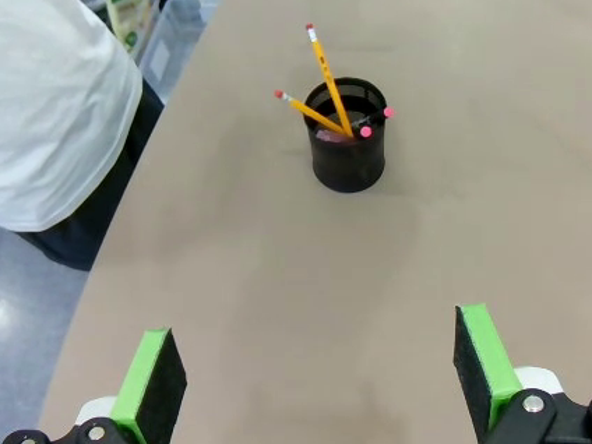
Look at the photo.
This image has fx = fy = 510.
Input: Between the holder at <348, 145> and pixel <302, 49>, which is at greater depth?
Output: pixel <302, 49>
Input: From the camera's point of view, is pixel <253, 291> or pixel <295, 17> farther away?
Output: pixel <295, 17>
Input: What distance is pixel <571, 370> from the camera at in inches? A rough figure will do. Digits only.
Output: 18
